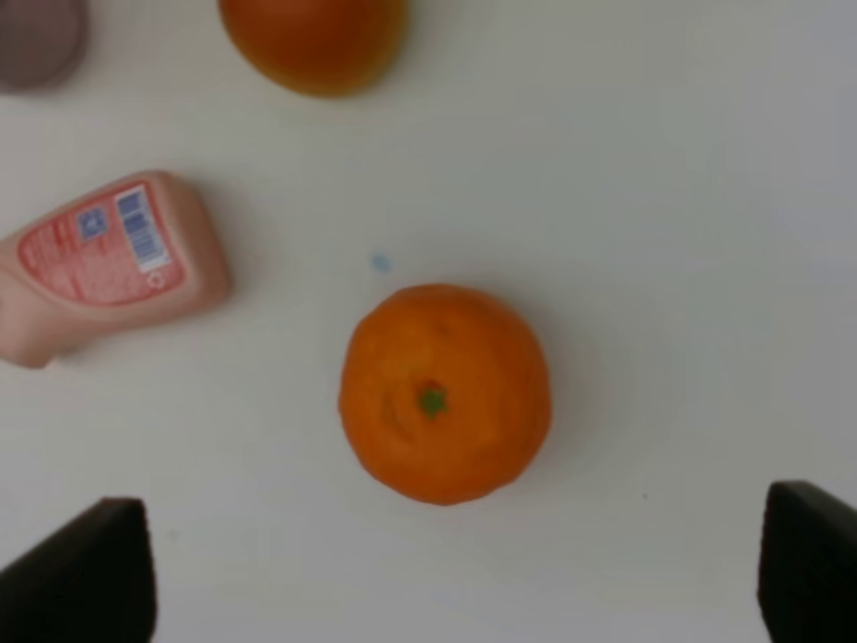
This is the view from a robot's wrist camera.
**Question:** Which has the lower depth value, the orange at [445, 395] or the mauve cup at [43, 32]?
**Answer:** orange

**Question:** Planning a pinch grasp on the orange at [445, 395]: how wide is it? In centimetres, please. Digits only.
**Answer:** 7

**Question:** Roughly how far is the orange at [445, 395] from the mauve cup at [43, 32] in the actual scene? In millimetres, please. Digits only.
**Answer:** 209

